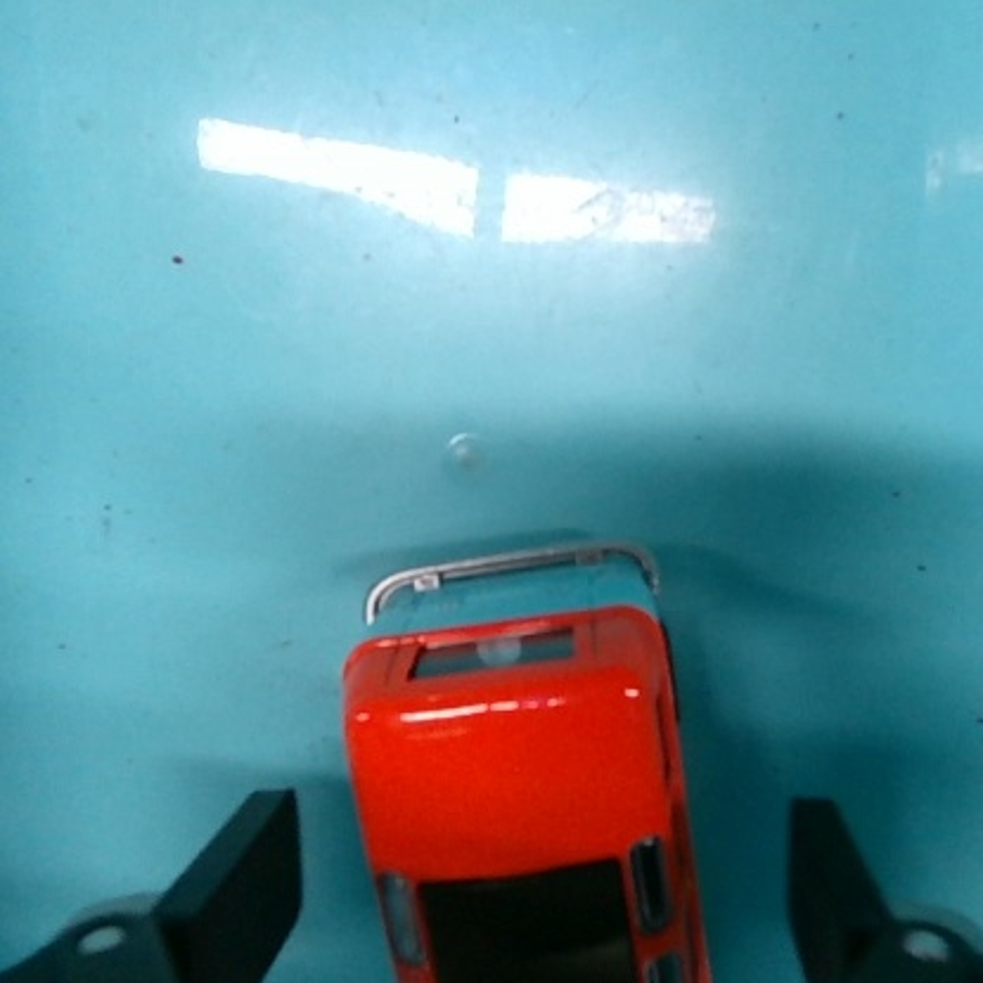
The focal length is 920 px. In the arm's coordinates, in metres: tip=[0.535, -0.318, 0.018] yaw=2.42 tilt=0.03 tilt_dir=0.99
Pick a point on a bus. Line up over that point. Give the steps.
Bus: pixel (524, 832)
Where the gripper would land: (551, 827)
Offset right in the image ≈ -0.002 m
Offset up in the image ≈ 0.016 m
Image right, in the arm's axes = (cos(yaw), sin(yaw)) = (cos(2.42), sin(2.42)) = (-0.751, 0.661)
Image up, in the arm's axes = (-sin(yaw), cos(yaw)) = (-0.661, -0.751)
Move = offset right · image right + offset up · image up = -0.002 · (-0.751, 0.661) + 0.016 · (-0.661, -0.751) = (-0.009, -0.013) m
New position = tip + move = (0.535, -0.318) + (-0.009, -0.013) = (0.526, -0.331) m
Length of the move = √((-0.009)² + (-0.013)²) = 0.016 m
Lined up before moving (within 0.02 m)? 0.016 < 0.02, so yes
